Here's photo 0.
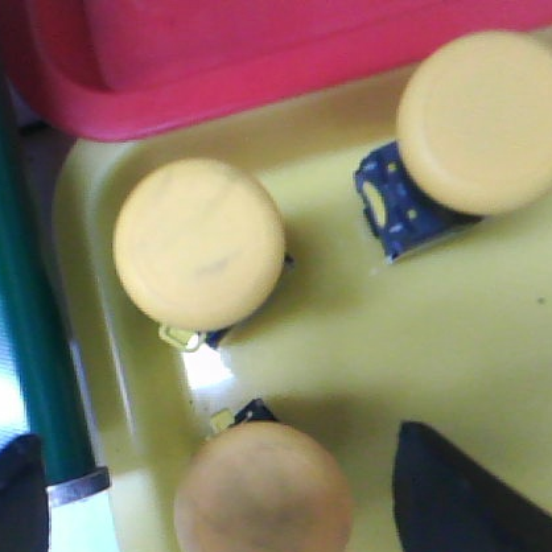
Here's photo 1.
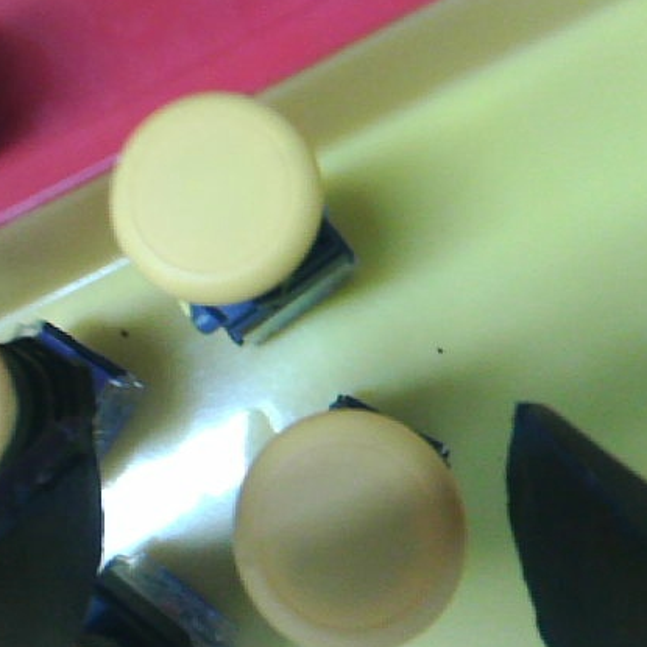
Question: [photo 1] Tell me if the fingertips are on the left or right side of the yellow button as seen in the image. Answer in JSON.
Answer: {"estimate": "right"}

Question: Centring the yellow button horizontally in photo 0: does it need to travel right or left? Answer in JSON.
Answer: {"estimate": "left"}

